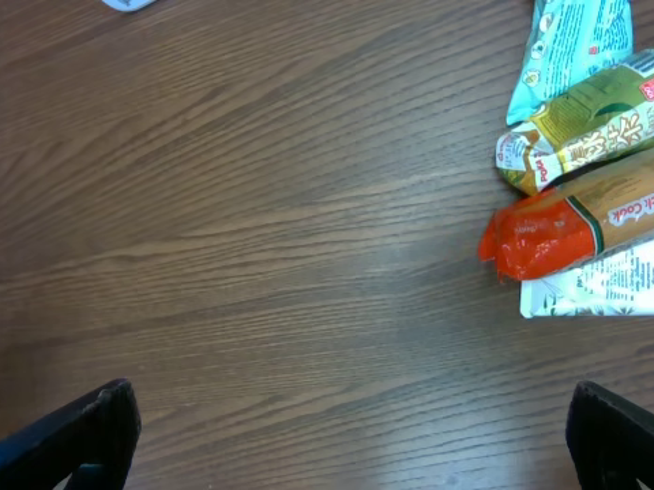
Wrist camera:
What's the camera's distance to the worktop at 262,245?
The worktop at 262,245 sits about 402 mm away.
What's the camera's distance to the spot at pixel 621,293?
The spot at pixel 621,293 sits about 296 mm away.
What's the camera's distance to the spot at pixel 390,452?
The spot at pixel 390,452 sits about 383 mm away.
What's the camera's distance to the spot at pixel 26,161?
The spot at pixel 26,161 sits about 468 mm away.
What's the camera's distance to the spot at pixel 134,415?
The spot at pixel 134,415 sits about 98 mm away.
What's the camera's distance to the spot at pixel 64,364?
The spot at pixel 64,364 sits about 474 mm away.
